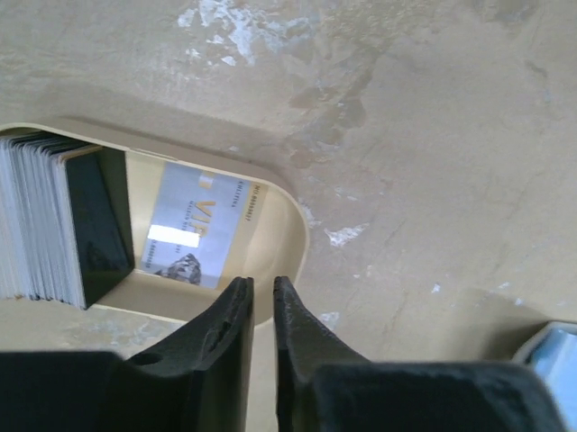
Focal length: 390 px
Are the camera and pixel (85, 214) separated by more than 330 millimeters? No
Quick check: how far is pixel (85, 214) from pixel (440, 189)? ~22.3 centimeters
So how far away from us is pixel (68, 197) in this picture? ~18.9 centimeters
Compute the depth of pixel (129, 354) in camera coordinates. ~29.1 centimeters
